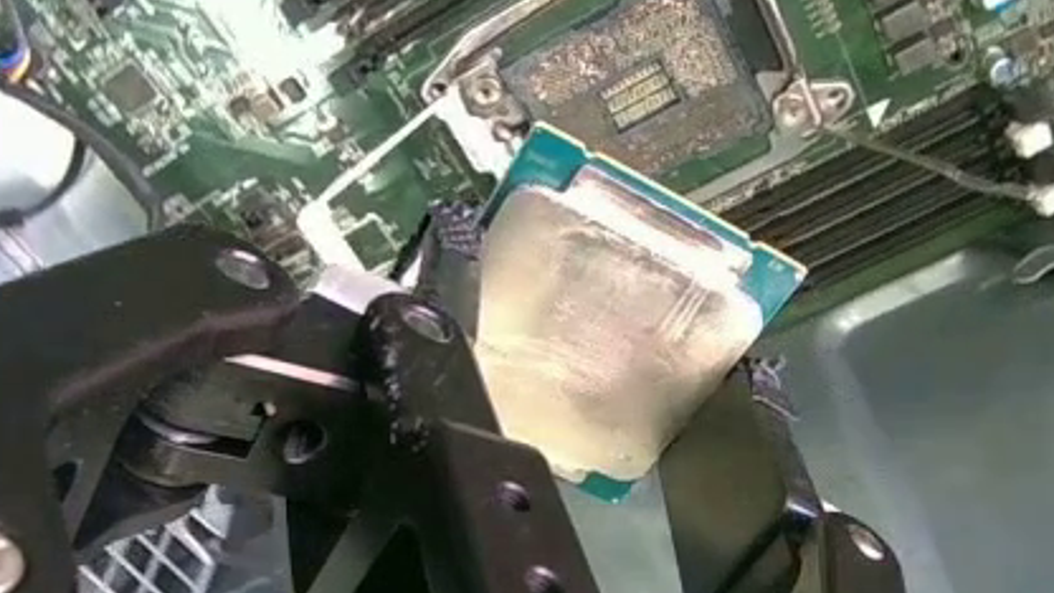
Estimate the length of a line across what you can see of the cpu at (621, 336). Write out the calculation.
True span: about 4.1 cm
Endpoints: (478, 254), (713, 389)
Apparent span = sqrt((713 - 478)^2 + (389 - 254)^2) = 271 px
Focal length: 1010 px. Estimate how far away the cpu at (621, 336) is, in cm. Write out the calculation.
Distance from the camera = focal length * true span / apparent span = 1010 * 4.1 / 271 = 15.3 cm
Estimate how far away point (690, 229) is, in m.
0.14
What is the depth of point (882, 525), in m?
0.24
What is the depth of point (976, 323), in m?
0.28
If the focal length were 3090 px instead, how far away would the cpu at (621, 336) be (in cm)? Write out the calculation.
Distance from the camera = focal length * true span / apparent span = 3090 * 4.1 / 271 = 46.7 cm
